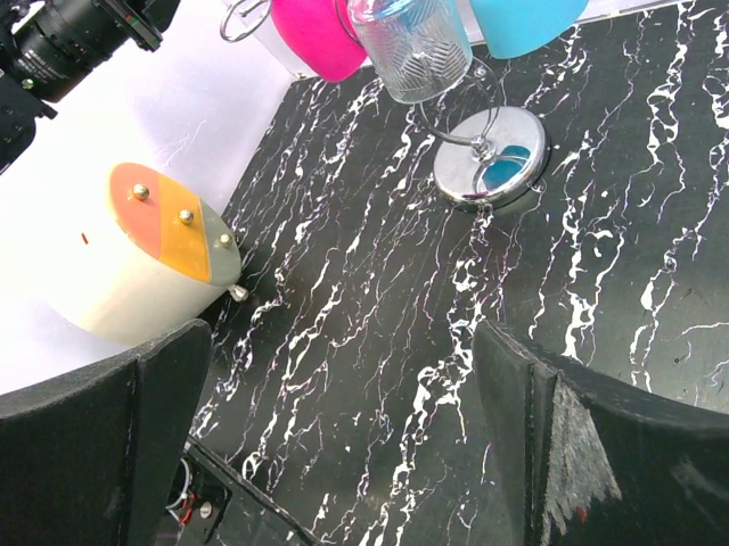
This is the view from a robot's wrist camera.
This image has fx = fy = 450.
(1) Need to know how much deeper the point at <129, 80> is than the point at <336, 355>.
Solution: 8 inches, approximately.
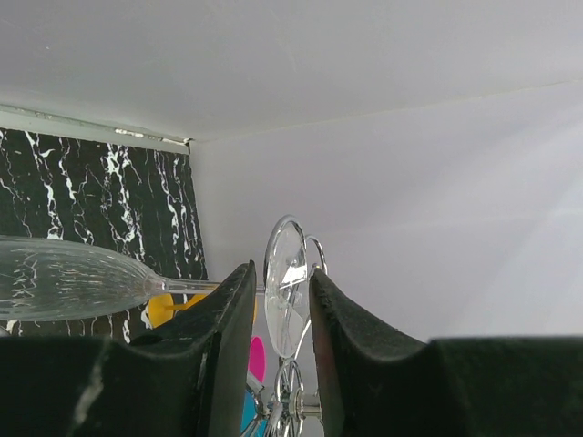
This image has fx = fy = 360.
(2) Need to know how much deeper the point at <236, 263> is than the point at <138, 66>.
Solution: 18 inches, approximately.
